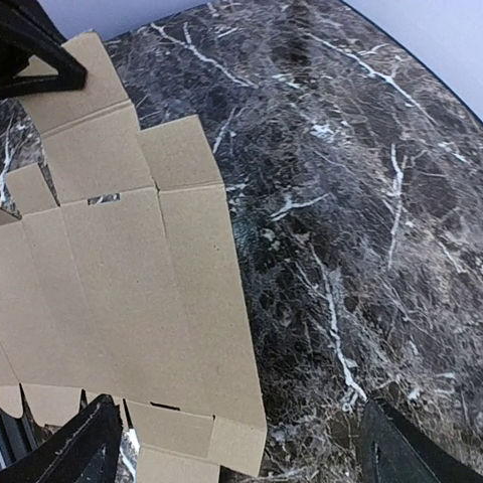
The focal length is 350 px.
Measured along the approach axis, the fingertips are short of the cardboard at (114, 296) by 137mm.
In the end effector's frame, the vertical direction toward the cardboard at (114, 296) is down.
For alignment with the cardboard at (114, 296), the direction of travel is left.
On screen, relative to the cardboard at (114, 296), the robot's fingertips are lower.
